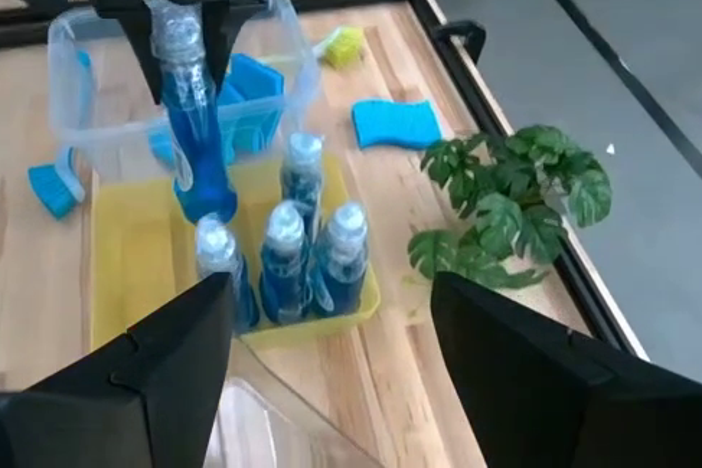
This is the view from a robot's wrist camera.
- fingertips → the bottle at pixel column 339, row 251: 25 centimeters
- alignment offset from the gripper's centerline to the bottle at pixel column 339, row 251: right: 2 centimeters / down: 10 centimeters
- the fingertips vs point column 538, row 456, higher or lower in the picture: higher
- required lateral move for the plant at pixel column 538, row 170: right
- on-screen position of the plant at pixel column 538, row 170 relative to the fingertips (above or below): above
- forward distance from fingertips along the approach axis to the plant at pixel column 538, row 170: 33 centimeters
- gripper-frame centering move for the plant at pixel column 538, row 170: right: 22 centimeters / down: 7 centimeters
